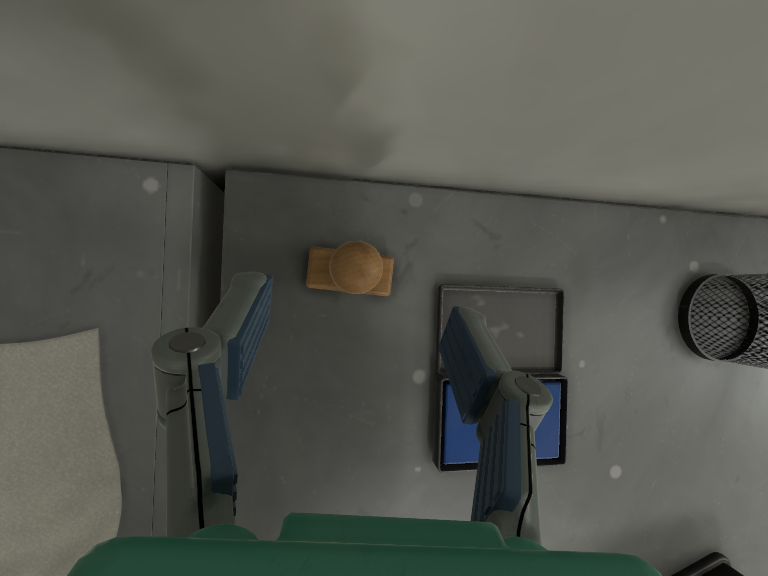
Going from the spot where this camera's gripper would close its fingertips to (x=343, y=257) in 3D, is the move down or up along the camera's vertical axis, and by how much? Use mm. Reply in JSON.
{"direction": "up", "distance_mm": 32}

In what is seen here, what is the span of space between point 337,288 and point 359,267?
2.46 inches

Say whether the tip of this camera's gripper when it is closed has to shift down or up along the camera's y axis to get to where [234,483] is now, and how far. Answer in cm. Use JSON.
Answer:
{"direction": "down", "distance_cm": 2.0}

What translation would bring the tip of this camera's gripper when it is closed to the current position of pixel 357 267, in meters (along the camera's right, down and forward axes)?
(-0.006, -0.026, 0.051)

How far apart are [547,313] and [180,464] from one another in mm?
281

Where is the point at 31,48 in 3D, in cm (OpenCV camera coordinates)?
(-13.6, -9.2, 12.6)

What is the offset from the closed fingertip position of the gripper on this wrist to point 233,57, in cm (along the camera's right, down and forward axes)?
(-5.0, -10.4, 0.1)

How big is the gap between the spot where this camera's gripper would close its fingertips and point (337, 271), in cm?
6.3

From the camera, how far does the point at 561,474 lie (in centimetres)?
28.3

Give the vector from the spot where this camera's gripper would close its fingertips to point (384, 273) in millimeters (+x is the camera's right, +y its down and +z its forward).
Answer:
(9, -26, 115)

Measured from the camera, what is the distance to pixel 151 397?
230mm

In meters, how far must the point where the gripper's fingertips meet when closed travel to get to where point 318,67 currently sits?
0.105

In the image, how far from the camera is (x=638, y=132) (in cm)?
17.3

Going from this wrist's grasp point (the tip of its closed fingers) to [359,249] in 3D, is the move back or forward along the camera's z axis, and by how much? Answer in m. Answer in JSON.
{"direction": "forward", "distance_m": 0.056}

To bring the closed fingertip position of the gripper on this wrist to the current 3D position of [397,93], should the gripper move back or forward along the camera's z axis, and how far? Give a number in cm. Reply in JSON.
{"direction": "forward", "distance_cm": 2.0}

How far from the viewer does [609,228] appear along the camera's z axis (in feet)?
0.961

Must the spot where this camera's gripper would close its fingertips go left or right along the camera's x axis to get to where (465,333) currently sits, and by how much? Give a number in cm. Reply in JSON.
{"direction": "right", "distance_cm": 3.8}

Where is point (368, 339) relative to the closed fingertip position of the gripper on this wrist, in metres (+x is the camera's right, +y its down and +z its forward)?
(-0.004, 0.025, 0.130)

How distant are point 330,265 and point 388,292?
0.220 ft

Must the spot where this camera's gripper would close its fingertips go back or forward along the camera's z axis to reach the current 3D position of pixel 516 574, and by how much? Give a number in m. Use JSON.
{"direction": "back", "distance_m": 0.087}
